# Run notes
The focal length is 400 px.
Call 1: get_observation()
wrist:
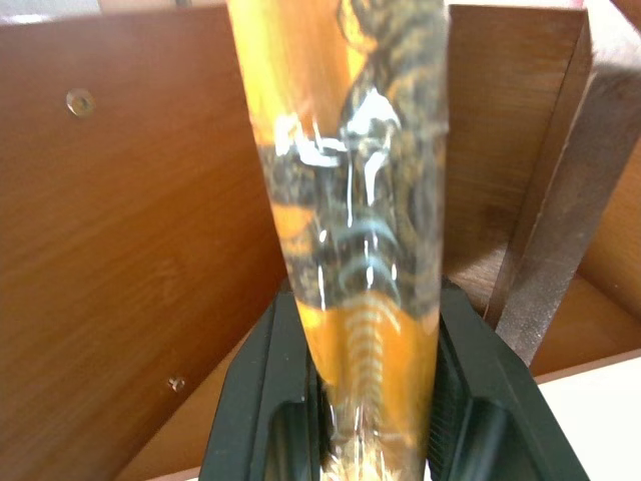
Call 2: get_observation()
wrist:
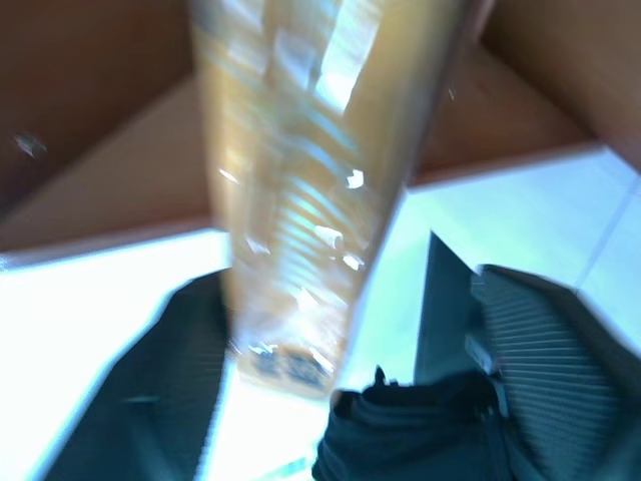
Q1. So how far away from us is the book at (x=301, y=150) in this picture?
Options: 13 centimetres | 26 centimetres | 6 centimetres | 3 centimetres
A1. 6 centimetres

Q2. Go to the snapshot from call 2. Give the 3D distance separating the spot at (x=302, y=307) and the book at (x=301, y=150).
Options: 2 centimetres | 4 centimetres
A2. 4 centimetres

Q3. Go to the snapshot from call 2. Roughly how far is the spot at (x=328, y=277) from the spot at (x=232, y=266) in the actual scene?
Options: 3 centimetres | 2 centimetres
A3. 2 centimetres

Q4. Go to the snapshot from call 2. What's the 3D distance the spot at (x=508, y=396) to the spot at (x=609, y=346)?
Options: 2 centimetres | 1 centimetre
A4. 2 centimetres

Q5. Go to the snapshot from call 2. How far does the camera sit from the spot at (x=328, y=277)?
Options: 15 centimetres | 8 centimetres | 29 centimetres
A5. 8 centimetres

